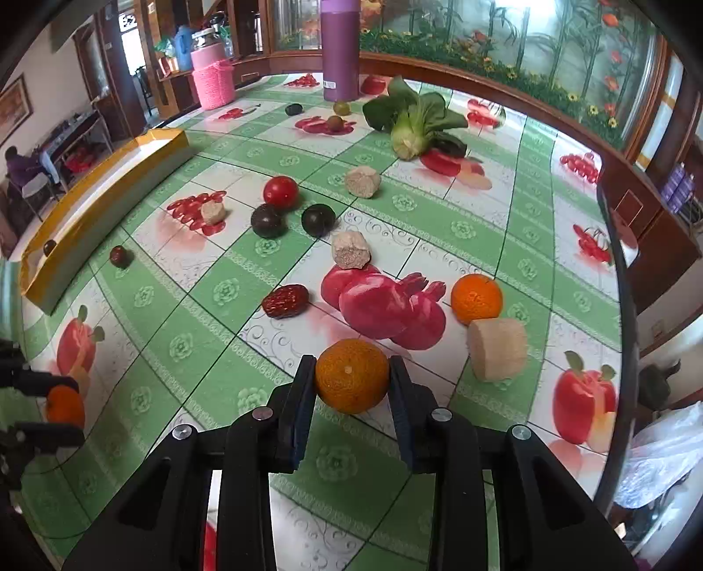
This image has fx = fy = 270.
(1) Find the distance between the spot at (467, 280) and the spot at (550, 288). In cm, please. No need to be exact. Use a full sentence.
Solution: The Euclidean distance from the spot at (467, 280) to the spot at (550, 288) measures 10 centimetres.
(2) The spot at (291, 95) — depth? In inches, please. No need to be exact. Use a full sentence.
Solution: The spot at (291, 95) appears at a camera distance of 16 inches.
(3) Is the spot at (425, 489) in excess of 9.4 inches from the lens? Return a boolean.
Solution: False
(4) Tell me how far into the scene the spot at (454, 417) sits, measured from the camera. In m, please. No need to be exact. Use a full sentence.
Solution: The spot at (454, 417) has a depth from the camera of 0.08 metres.
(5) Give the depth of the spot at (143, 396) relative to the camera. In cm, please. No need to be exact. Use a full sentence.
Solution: The z-distance from the camera to the spot at (143, 396) is 14 centimetres.
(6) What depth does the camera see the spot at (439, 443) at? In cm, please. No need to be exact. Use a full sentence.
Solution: In camera coordinates, the spot at (439, 443) has a depth of 7 centimetres.
